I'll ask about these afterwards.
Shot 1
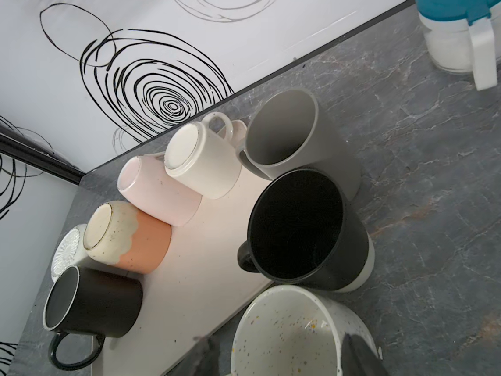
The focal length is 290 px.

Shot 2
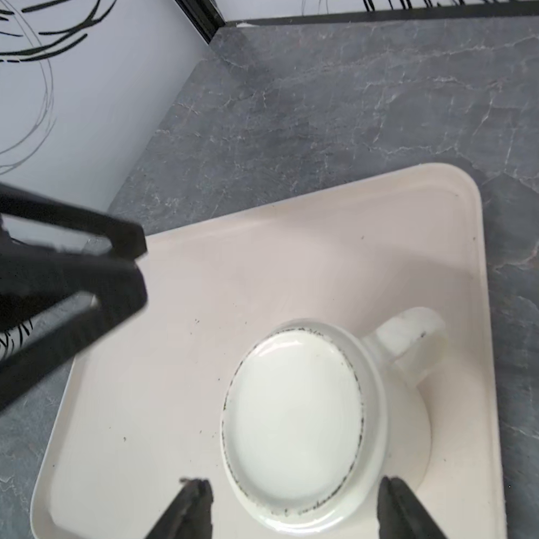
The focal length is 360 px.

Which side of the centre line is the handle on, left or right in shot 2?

right

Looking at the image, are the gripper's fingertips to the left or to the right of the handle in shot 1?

right

